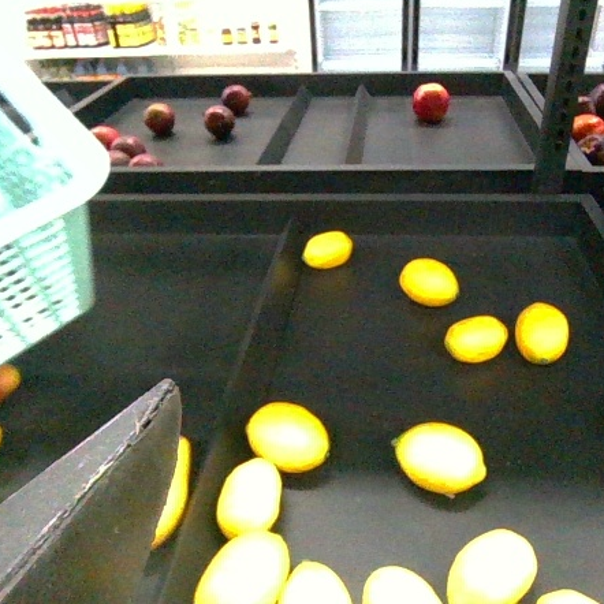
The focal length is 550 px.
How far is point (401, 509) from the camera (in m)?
0.545
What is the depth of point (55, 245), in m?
0.432
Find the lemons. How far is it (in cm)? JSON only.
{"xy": [439, 458], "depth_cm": 54.0}
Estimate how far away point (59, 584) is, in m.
0.065
